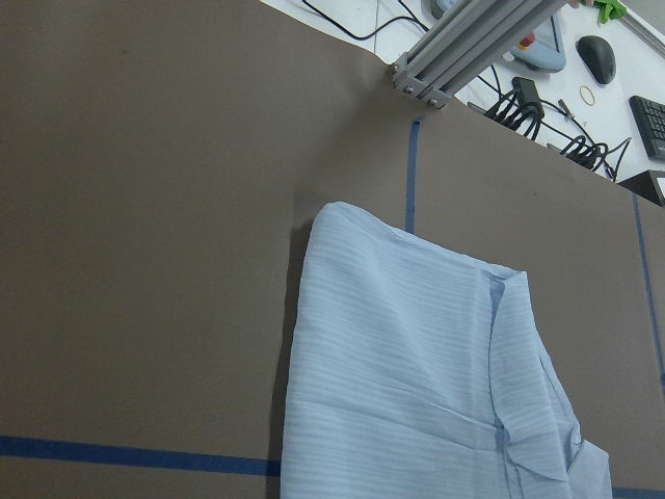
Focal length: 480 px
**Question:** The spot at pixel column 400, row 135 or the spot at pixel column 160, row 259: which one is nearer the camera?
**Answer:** The spot at pixel column 160, row 259

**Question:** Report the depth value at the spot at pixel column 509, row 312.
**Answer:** Approx. 48.4 centimeters

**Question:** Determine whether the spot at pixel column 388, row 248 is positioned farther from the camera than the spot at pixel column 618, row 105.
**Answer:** No

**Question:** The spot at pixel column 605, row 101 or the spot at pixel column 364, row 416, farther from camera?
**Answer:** The spot at pixel column 605, row 101

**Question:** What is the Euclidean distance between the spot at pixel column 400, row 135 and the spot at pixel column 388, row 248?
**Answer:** Approx. 12.9 centimeters

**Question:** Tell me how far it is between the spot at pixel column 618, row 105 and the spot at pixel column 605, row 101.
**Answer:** Approx. 4.7 centimeters

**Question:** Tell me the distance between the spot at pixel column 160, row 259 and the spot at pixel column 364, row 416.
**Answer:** Approx. 19.3 centimeters

